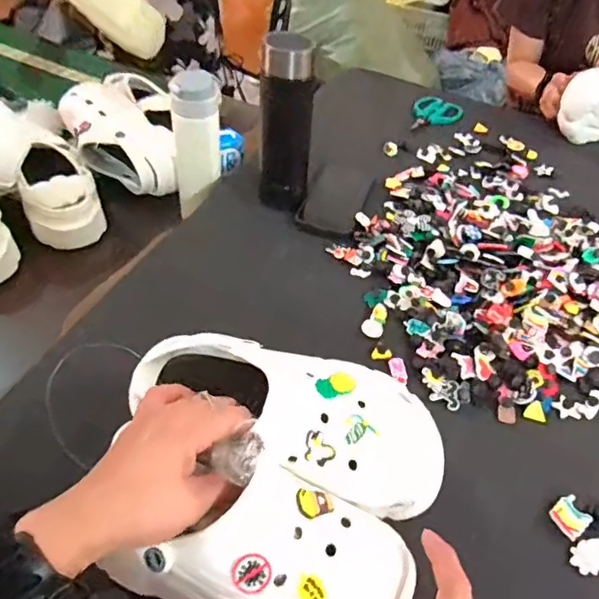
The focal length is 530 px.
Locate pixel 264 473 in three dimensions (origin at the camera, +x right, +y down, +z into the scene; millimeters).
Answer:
(-22, 114, 347)

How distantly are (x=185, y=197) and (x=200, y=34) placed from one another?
26.07 inches

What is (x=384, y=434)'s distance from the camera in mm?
381

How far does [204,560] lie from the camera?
1.071 ft

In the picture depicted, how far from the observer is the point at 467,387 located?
519 mm

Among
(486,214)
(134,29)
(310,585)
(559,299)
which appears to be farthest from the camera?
(134,29)

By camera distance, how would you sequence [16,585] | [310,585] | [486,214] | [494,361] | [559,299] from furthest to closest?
1. [486,214]
2. [559,299]
3. [494,361]
4. [310,585]
5. [16,585]

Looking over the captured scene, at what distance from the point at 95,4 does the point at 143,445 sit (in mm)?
787

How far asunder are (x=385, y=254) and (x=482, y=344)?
166mm

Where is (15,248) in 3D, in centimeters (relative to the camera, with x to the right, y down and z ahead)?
(-37.7, -6.7, 73.6)

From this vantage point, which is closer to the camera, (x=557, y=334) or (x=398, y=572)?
(x=398, y=572)

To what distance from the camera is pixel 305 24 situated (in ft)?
6.748

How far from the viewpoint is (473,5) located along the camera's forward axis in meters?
2.221

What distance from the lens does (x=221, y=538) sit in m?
0.325

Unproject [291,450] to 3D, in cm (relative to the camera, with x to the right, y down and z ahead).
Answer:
(-0.5, 10.4, 36.4)

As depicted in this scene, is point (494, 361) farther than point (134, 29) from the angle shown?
No

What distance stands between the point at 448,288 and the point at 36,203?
1.810 feet

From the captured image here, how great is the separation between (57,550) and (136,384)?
150 mm

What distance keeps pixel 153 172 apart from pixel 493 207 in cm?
50.6

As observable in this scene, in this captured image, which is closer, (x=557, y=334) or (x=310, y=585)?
(x=310, y=585)

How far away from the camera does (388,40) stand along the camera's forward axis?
2.078 m

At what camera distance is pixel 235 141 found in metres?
0.843

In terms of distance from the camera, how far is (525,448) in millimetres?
485
